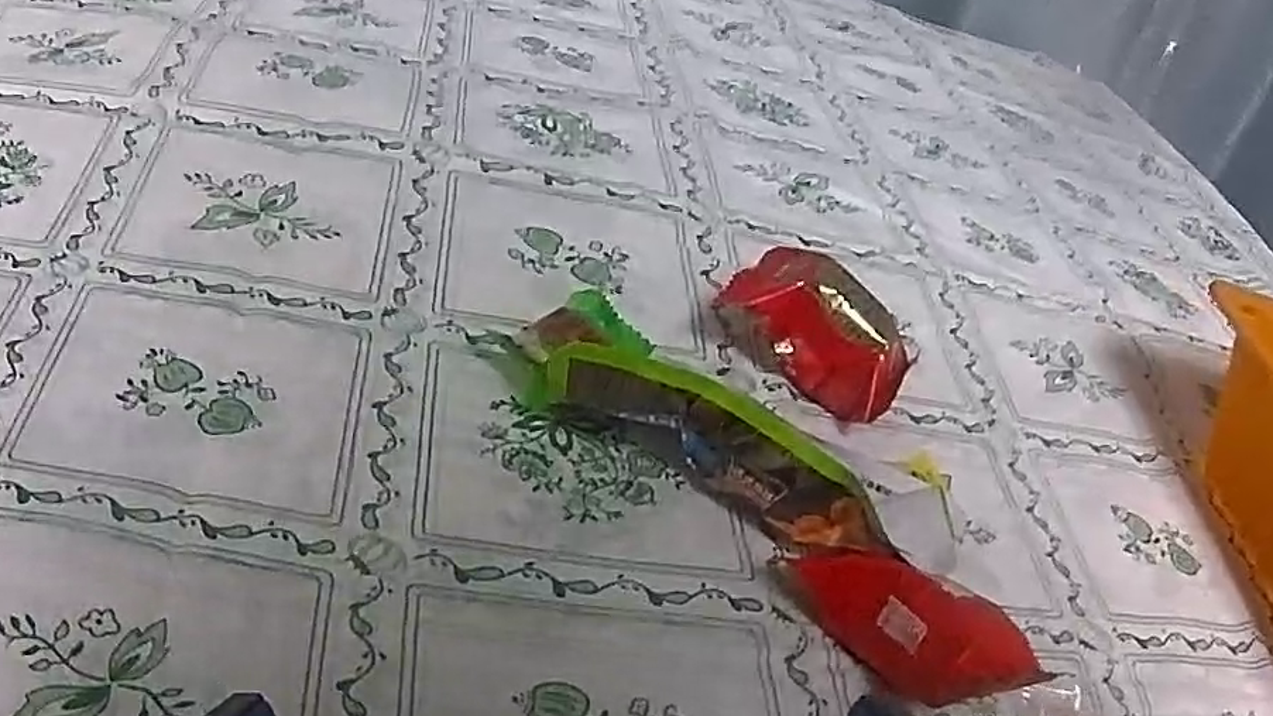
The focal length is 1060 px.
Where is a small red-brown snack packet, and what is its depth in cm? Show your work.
Location: (798, 309)
Endpoints: (745, 268), (894, 397)
Apparent size = √((894 - 745)² + (397 - 268)²) = 197 px
Physical size ≈ 6.1 cm
Depth = focal length · physical size / apparent size = 1060 · 6.1 / 197 = 32.8 cm
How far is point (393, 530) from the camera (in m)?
0.243
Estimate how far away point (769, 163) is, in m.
0.432
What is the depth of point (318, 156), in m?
0.347
